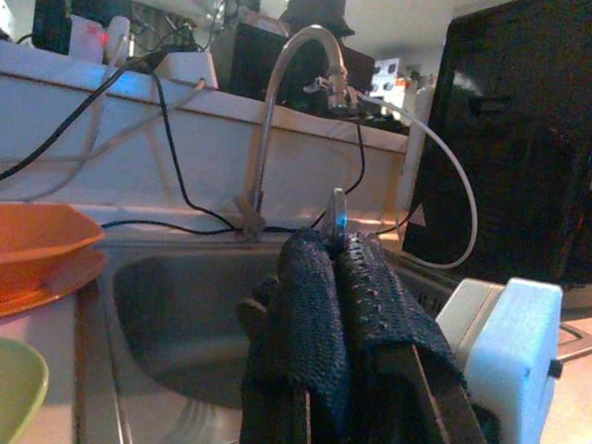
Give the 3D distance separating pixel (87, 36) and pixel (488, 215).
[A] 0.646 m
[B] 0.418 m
A
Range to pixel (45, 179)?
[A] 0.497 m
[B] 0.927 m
A
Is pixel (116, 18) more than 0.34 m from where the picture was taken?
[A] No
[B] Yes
B
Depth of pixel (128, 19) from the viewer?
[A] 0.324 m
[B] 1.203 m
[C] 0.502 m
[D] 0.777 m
C
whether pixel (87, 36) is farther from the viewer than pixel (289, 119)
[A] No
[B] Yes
A
